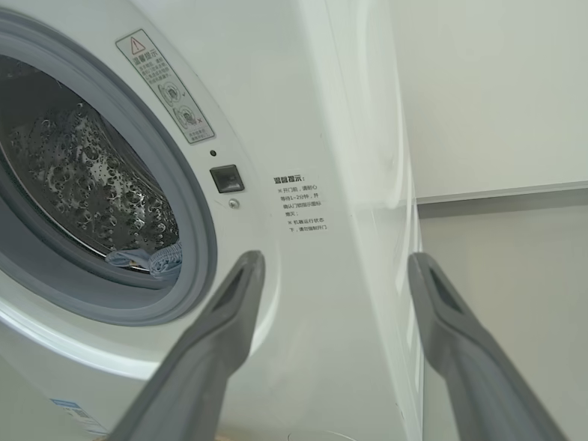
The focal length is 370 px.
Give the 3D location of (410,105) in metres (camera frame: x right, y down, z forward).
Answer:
(0.228, -0.226, 0.719)

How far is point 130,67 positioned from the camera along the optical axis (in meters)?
0.24

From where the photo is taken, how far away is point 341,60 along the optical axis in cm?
23.5

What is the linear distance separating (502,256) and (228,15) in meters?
0.71

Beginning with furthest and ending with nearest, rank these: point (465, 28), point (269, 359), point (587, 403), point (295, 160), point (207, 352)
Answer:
point (465, 28)
point (587, 403)
point (269, 359)
point (295, 160)
point (207, 352)

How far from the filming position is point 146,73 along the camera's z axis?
0.781 ft

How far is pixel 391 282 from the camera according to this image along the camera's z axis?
34.3 centimetres

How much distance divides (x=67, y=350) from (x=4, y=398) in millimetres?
513

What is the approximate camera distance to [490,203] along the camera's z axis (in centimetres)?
87.2

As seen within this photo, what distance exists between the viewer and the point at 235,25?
19.3 cm

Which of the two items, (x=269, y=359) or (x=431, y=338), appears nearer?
(x=431, y=338)

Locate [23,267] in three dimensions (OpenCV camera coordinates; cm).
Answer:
(-29.2, 5.1, 41.2)

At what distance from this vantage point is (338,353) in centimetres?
31.9

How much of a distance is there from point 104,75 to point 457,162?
68.8 cm

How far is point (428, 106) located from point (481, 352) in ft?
2.36

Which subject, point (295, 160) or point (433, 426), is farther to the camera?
point (433, 426)

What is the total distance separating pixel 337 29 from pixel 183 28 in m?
0.09

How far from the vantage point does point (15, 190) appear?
0.44 metres

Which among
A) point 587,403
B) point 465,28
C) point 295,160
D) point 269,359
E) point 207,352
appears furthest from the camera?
point 465,28

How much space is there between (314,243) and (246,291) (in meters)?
0.16

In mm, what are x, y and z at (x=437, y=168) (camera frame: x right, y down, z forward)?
(304, -112, 772)

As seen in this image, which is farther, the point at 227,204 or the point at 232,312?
the point at 227,204

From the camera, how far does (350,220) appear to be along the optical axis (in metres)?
0.24
